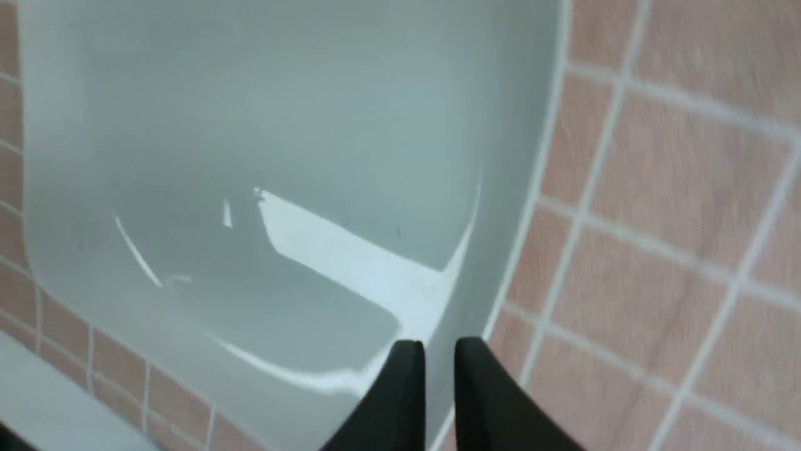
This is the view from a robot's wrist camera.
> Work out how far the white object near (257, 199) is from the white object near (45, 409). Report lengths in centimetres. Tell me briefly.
My estimate is 22.7 cm.
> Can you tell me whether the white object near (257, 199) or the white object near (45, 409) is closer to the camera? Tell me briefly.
Should be the white object near (257, 199).
